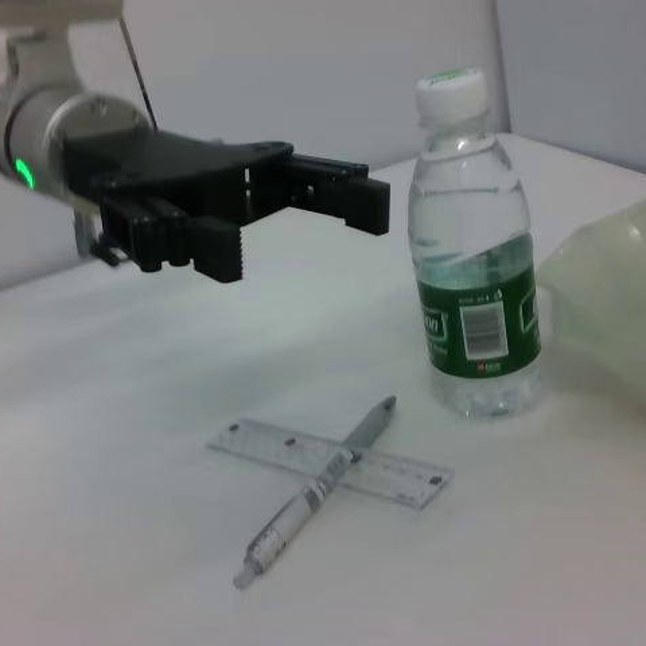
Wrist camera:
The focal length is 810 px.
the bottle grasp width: 6 centimetres.
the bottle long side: 18 centimetres.
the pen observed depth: 37 centimetres.
